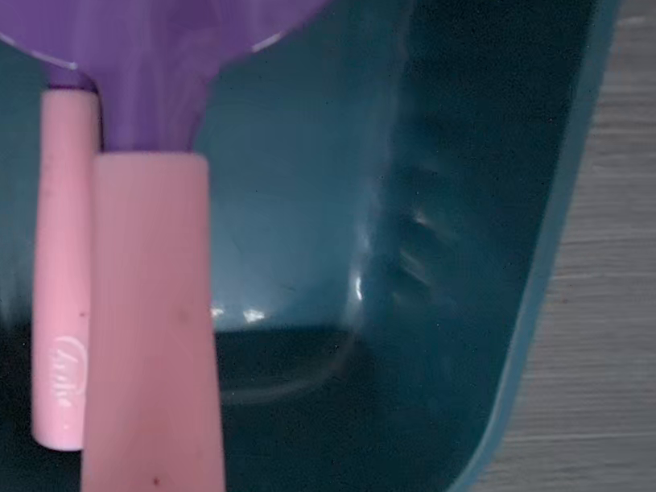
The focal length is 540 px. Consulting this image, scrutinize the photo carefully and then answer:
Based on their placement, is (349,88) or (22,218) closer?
(22,218)

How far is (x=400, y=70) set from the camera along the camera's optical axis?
18.5 cm

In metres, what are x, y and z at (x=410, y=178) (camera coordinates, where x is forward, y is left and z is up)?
(0.193, -0.024, 0.020)

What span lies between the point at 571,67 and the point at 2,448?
178 mm

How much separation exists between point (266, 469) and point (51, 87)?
0.133m

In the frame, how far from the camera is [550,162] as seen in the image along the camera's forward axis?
0.142m

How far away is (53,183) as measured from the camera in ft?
0.468

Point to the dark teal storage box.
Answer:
(590,115)

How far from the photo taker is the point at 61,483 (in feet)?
0.510

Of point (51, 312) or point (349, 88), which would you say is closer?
point (51, 312)

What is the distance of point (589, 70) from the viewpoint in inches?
5.28

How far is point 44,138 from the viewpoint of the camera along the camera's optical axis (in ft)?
0.469

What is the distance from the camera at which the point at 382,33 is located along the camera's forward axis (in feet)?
0.595

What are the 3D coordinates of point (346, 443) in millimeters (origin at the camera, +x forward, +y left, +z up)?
(189, -4, -61)

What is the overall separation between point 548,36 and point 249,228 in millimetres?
96

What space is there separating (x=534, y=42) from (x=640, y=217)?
118 mm

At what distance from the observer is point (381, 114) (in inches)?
7.46

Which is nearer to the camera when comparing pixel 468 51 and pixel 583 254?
pixel 468 51
